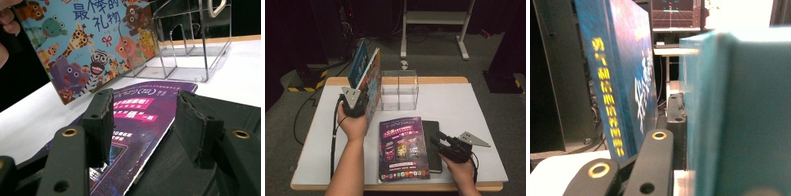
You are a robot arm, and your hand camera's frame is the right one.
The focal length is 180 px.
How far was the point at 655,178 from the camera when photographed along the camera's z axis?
0.058 meters

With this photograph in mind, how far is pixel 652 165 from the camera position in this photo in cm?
6.3

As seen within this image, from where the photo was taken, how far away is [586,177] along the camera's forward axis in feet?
0.197

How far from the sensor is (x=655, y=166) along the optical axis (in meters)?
0.063

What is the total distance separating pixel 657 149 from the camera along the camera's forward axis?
0.071 metres

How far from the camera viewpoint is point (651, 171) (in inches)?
2.40
